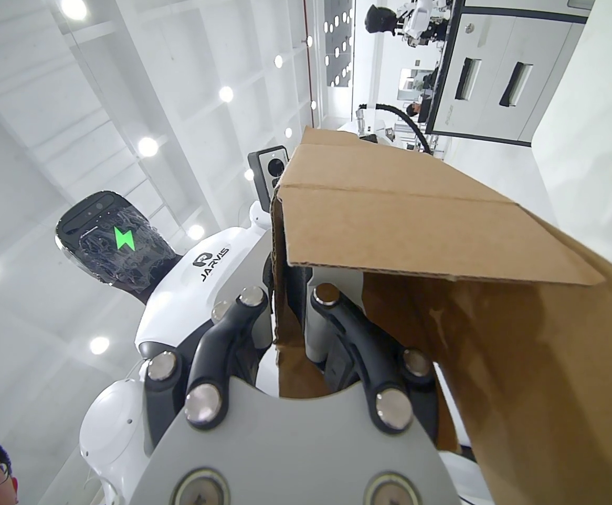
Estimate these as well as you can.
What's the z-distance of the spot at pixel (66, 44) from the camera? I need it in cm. ~216.2 cm
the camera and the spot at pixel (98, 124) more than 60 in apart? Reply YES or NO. YES
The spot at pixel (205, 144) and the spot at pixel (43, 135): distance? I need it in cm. ~214.9 cm
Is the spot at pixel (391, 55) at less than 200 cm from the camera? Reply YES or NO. NO
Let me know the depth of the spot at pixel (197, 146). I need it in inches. ~156.0 in
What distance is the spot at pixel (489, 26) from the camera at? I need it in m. ~0.547 m
